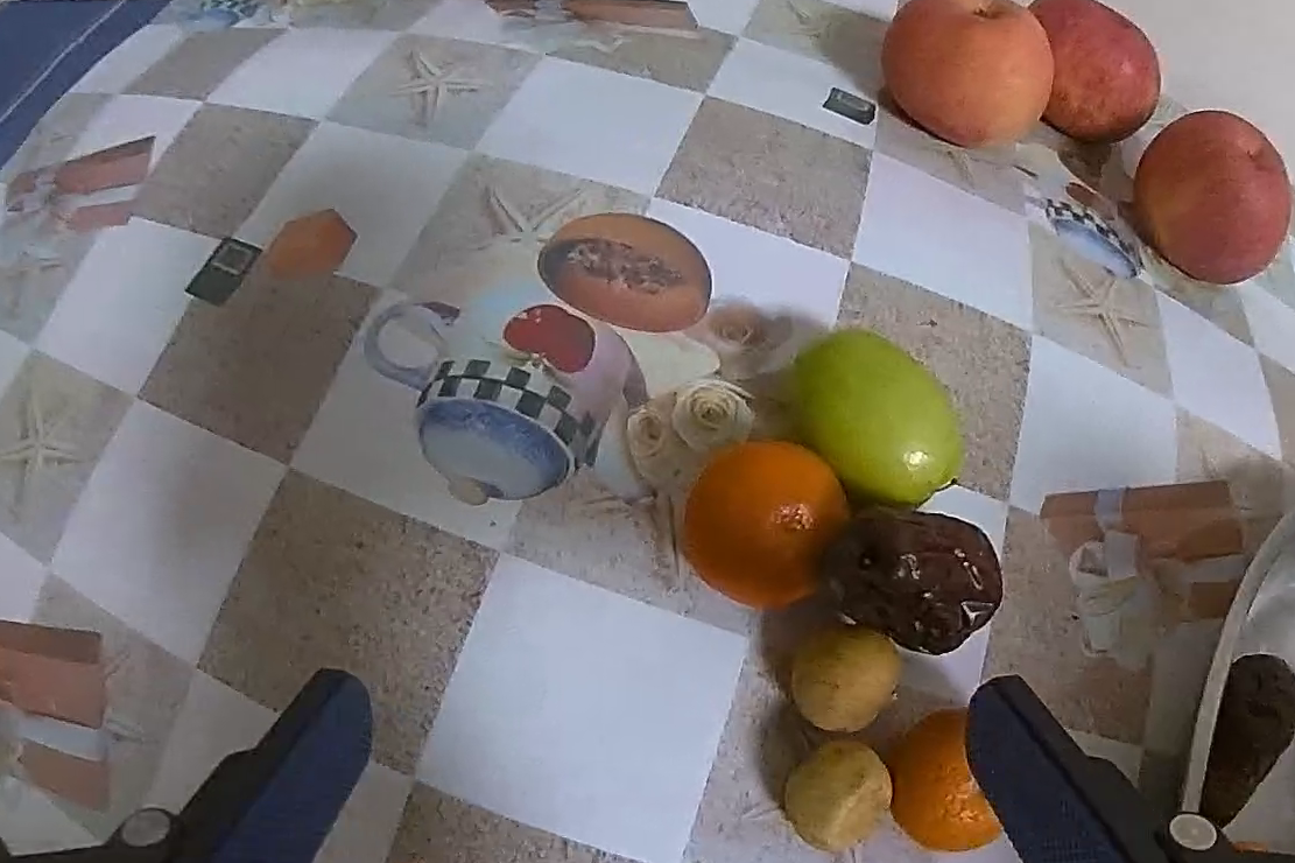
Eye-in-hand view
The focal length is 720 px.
How far is the dark wrinkled fruit at pixel (914, 584) from the green fruit at pixel (873, 415)? Reply in plain English. The 3D distance between the dark wrinkled fruit at pixel (914, 584) and the green fruit at pixel (873, 415) comes to 4.3 centimetres.
The green fruit at pixel (873, 415) and the dark wrinkled fruit at pixel (914, 584): which of them is farther from the lens? Reply in plain English. Out of the green fruit at pixel (873, 415) and the dark wrinkled fruit at pixel (914, 584), the one further from the camera is the green fruit.
Give me a length estimate for the green fruit at pixel (873, 415). Reply in plain English. The longest measurement of the green fruit at pixel (873, 415) is around 5.0 centimetres.
